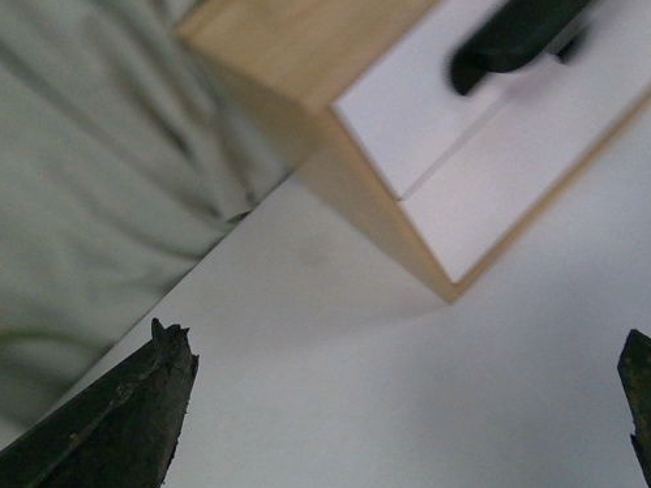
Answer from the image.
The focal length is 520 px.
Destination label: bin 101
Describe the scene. A light wooden unit with white front panels stands on a pale surface, with a blurry black object in front of the panels. Folded grey-green fabric hangs or lies on the left. Two dark, rough-edged gripper jaws show at the lower left and right edges.
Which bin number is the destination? The destination is bin 101.
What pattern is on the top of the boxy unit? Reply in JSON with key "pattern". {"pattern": "wood grain"}
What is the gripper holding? The gripper isn't holding anything; its jaws are open and empty.
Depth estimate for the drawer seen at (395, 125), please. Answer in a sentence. Seen from the camera, the drawer seen at (395, 125) lies at a depth of 29.1 cm.
